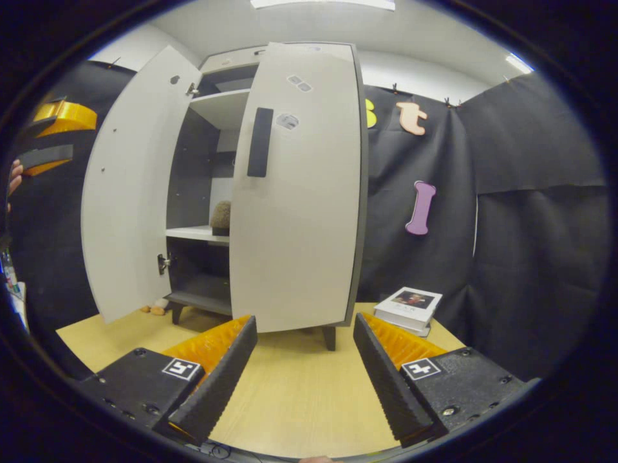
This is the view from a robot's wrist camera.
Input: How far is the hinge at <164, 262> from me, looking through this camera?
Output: 20.7 in
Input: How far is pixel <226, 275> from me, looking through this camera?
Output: 31.3 in
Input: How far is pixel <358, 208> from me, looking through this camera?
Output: 19.7 in
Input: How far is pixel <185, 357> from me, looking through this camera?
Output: 3.0 in
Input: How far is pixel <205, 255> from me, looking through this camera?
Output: 31.0 in
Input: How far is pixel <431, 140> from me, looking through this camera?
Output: 45.6 in
